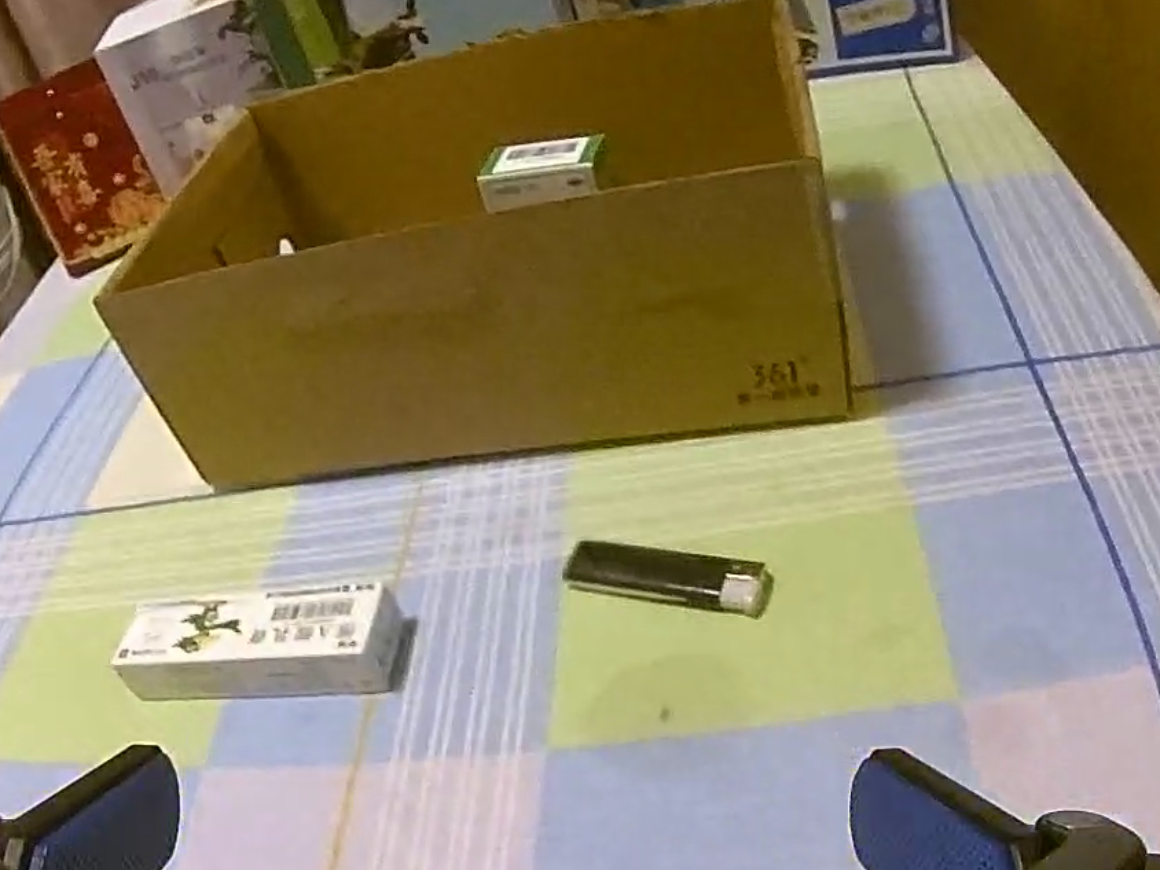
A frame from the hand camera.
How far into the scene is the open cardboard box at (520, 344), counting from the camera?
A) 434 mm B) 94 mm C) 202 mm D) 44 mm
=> A) 434 mm
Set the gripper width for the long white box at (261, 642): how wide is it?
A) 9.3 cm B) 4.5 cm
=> B) 4.5 cm
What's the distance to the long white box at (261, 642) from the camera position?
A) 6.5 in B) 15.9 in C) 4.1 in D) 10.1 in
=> B) 15.9 in
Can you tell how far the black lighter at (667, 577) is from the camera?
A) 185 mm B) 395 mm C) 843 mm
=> B) 395 mm
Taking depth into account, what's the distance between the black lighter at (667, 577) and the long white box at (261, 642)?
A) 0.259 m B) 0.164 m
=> B) 0.164 m
